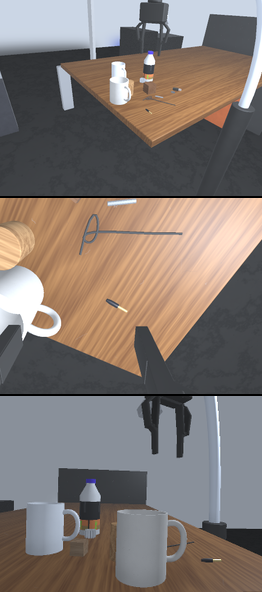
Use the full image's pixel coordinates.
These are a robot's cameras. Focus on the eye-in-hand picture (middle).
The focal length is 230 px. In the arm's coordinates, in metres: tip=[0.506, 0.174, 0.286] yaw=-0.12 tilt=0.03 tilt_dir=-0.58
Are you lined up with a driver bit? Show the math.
Driver bit: at (122, 202)
Spot straight below the gripper: (86, 254)
Gap right in the image ≈ 0.047 m
Gap up in the image ≈ 0.070 m
Image right, in the arm's axes = (cos(yaw), sin(yaw)) = (cos(-0.12), sin(-0.12)) = (0.993, -0.120)
Image up, in the arm's axes = (-sin(yaw), cos(yaw)) = (0.120, 0.993)
Move = gap right * image right + gap up * image up = 0.047 * (0.993, -0.120) + 0.070 * (0.120, 0.993) = (0.055, 0.064) m
New position = tip + move = (0.506, 0.174) + (0.055, 0.064) = (0.561, 0.238) m
Length of the move = sqrt(0.055^2 + 0.064^2) = 0.084 m
Lined up (within 0.02 m)? 0.084 >= 0.02, so no
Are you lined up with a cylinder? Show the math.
Cylinder: at (4, 244)
Spot straight below the gripper: (86, 254)
Gap right in the image ≈ -0.088 m
Gap up in the image ≈ 0.025 m
Image right, in the arm's axes = (cos(yaw), sin(yaw)) = (cos(-0.12), sin(-0.12)) = (0.993, -0.120)
Image up, in the arm's axes = (-sin(yaw), cos(yaw)) = (0.120, 0.993)
Move = gap right * image right + gap up * image up = -0.088 * (0.993, -0.120) + 0.025 * (0.120, 0.993) = (-0.084, 0.035) m
New position = tip + move = (0.506, 0.174) + (-0.084, 0.035) = (0.422, 0.209) m
Length of the move = sqrt((-0.084)^2 + 0.035^2) = 0.091 m
Lined up (within 0.02 m)? 0.091 >= 0.02, so no
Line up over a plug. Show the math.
Plug: at (115, 305)
Spot straight below the gripper: (86, 254)
Gap right in the image ≈ 0.044 m
Gap up in the image ≈ -0.076 m
Image right, in the arm's axes = (cos(yaw), sin(yaw)) = (cos(-0.12), sin(-0.12)) = (0.993, -0.120)
Image up, in the arm's axes = (-sin(yaw), cos(yaw)) = (0.120, 0.993)
Move = gap right * image right + gap up * image up = 0.044 * (0.993, -0.120) + (-0.076) * (0.120, 0.993) = (0.035, -0.081) m
New position = tip + move = (0.506, 0.174) + (0.035, -0.081) = (0.541, 0.093) m
Length of the move = sqrt(0.035^2 + (-0.081)^2) = 0.088 m
Lined up already (within 0.02 m)? 0.088 >= 0.02, so no
